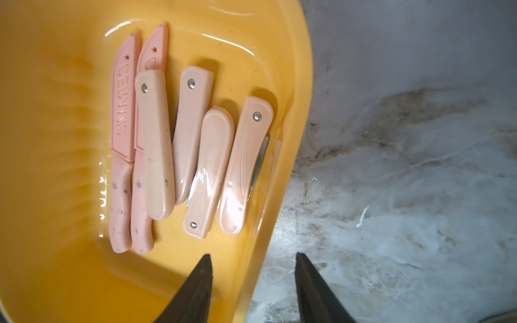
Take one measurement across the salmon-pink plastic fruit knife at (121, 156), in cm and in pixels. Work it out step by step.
Actual size ≈ 16.4 cm
Opposite edges: (117, 252), (127, 38)
Size in pixels = sqrt((127 - 117)^2 + (252 - 38)^2) = 214 px
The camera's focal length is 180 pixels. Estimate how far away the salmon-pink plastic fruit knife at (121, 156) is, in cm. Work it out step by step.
Depth = focal length * actual size / size in pixels = 180 * 16.4 / 214 = 13.8 cm
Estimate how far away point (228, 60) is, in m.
0.120
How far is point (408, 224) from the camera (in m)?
0.130
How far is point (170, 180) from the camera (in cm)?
13.2
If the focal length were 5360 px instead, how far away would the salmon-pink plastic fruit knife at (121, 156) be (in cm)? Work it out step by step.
Depth = focal length * actual size / size in pixels = 5360 * 16.4 / 214 = 410.8 cm
